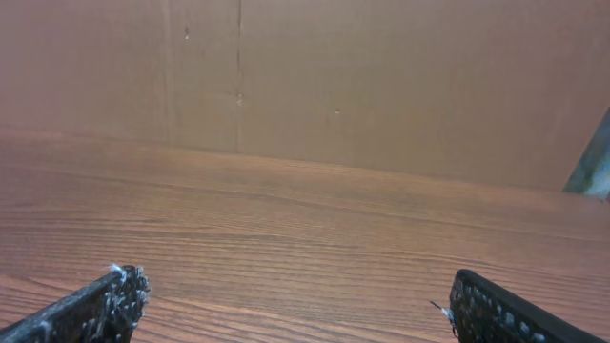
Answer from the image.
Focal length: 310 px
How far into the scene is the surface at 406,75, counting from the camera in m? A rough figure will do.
0.56

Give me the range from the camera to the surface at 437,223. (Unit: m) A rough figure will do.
0.47

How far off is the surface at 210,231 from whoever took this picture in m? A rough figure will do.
0.41

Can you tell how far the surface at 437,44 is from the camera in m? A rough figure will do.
0.53

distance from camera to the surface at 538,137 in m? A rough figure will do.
0.58

